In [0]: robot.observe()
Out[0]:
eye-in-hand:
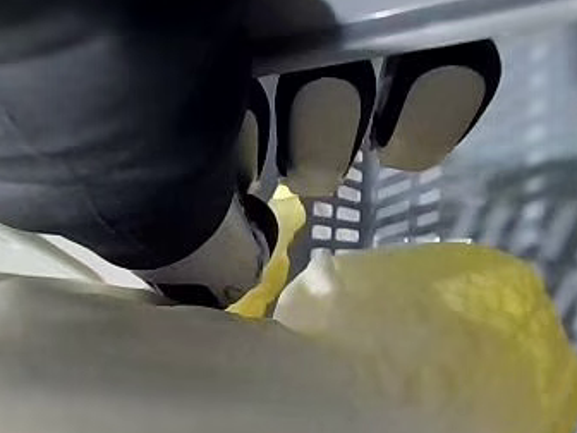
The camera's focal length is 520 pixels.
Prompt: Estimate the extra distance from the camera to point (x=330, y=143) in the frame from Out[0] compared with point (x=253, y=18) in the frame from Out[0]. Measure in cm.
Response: Around 2.9 centimetres

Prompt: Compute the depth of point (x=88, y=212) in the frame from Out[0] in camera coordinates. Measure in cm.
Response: Around 6.8 centimetres

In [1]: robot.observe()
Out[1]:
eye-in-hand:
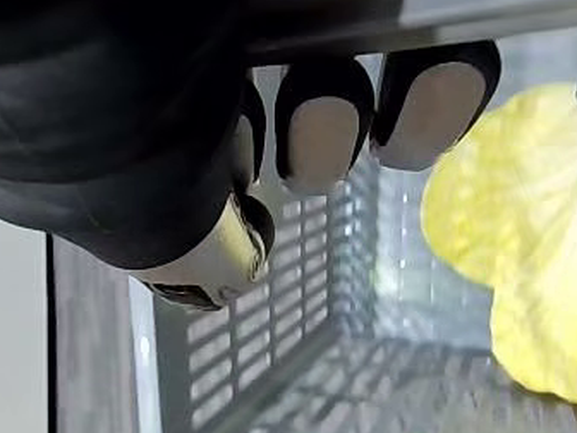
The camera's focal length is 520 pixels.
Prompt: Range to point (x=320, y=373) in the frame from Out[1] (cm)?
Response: Around 32.1 centimetres

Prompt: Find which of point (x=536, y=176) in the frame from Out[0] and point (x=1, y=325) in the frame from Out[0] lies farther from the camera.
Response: Point (x=536, y=176) in the frame from Out[0]

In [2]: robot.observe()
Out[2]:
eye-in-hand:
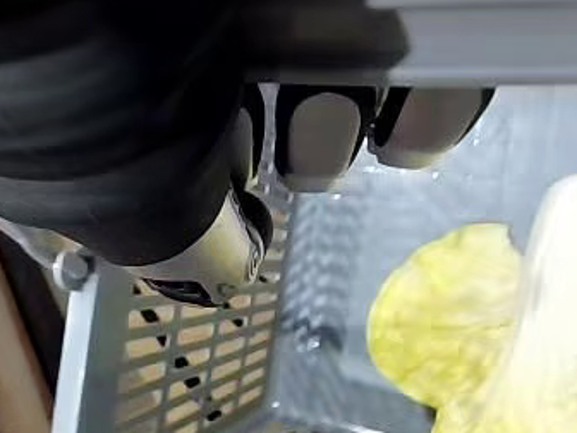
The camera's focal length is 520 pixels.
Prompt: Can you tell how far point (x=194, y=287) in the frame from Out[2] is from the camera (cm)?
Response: Around 11.1 centimetres

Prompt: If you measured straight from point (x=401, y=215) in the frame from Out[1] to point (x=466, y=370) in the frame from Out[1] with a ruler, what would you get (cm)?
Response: Around 10.7 centimetres

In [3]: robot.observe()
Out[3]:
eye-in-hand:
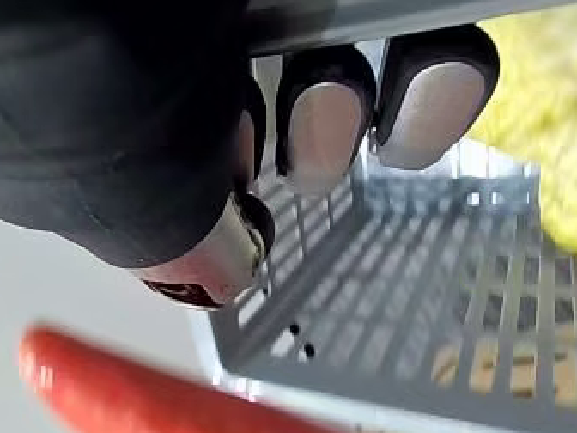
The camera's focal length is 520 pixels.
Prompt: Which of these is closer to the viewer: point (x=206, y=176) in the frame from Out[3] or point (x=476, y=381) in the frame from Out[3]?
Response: Point (x=206, y=176) in the frame from Out[3]

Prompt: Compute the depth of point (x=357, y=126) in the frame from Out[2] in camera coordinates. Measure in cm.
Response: Around 9.9 centimetres

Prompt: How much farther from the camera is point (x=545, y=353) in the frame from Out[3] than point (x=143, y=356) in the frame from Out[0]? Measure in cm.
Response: 17.4 centimetres

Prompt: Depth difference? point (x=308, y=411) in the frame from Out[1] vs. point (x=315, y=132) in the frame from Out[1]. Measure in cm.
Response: Around 19.4 centimetres

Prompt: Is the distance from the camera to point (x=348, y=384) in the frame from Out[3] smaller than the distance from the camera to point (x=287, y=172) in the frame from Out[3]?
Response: No

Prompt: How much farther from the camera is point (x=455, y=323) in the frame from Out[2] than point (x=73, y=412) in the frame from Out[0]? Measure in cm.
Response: 22.2 centimetres

